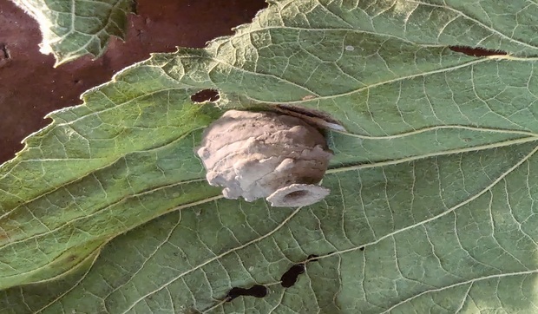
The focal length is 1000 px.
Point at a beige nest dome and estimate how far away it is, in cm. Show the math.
Location: (266, 157)
Endpoints: (202, 143), (324, 171)
Size in pixels = √((324 − 202)² + (171 − 143)²) = 125 px
Physical size ≈ 1.3 cm
Depth = focal length × physical size ÷ size in pixels = 1000 × 1.3 ÷ 125 = 10.4 cm
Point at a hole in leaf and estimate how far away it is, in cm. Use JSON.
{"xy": [476, 51], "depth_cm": 10.5}
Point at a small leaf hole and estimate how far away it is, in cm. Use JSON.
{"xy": [247, 292], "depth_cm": 12.0}
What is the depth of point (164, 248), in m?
0.121
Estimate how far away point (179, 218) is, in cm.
12.1
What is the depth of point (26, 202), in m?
0.115
